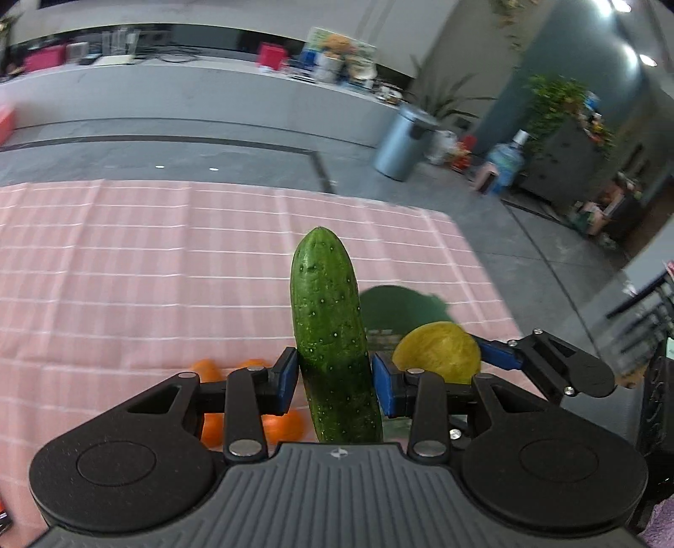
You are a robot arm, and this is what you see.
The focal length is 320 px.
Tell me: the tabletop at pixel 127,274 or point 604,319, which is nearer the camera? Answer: the tabletop at pixel 127,274
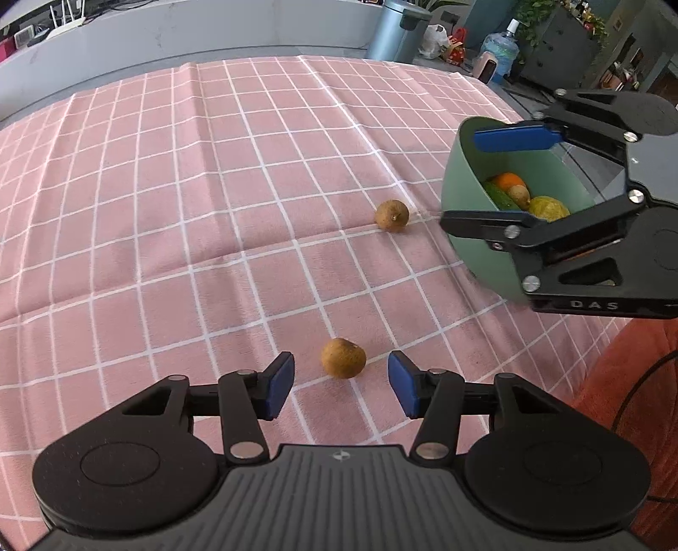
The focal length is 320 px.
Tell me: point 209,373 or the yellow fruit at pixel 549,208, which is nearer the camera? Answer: point 209,373
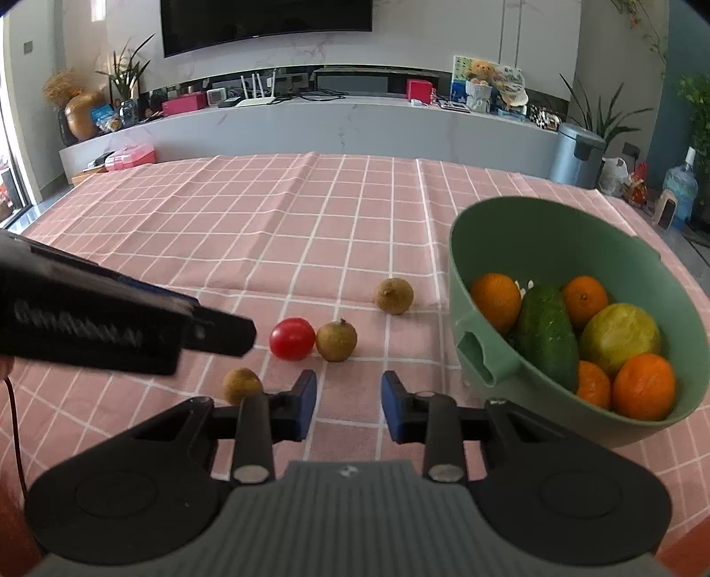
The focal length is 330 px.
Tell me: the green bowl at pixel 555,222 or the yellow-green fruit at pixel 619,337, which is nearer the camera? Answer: the yellow-green fruit
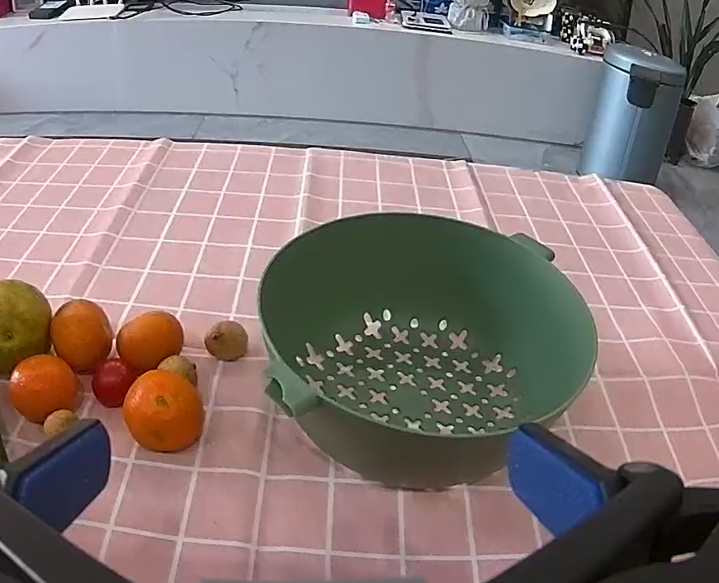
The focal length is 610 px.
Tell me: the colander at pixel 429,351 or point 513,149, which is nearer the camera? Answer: the colander at pixel 429,351
